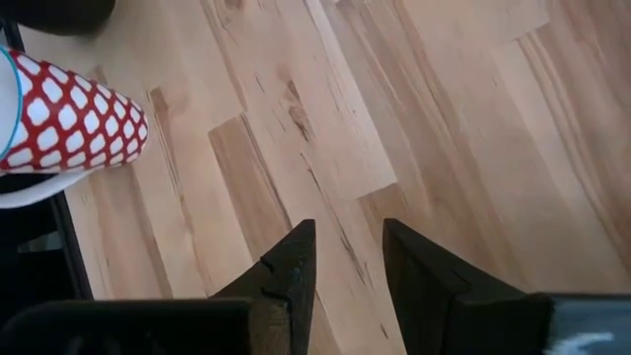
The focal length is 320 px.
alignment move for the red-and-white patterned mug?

0.187 m left and 0.012 m up, then it's aligned.

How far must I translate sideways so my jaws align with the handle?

0.249 m left, roughly.

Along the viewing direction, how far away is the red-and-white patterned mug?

The depth is 0.223 m.

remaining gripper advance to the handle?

It's 0.131 m.

